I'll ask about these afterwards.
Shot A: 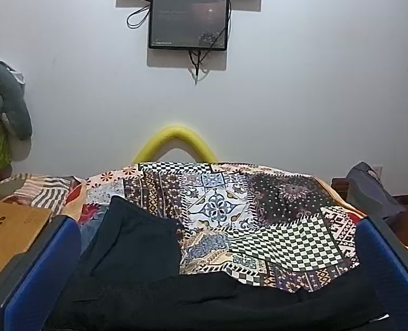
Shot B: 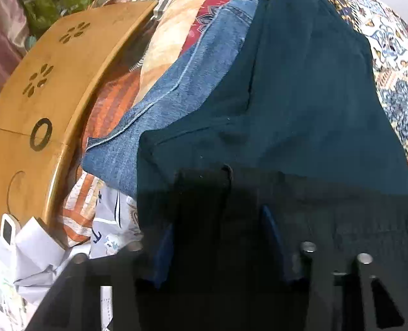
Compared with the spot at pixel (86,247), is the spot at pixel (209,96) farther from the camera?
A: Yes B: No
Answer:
B
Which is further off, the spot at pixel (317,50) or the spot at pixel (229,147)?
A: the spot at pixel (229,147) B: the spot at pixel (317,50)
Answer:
B
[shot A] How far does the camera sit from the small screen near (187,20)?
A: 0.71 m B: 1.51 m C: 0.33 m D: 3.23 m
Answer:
B
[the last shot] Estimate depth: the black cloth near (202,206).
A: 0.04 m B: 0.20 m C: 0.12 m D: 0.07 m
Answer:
C
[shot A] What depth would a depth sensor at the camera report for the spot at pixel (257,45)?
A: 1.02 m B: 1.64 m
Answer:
B
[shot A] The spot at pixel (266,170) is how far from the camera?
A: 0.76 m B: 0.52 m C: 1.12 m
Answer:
C
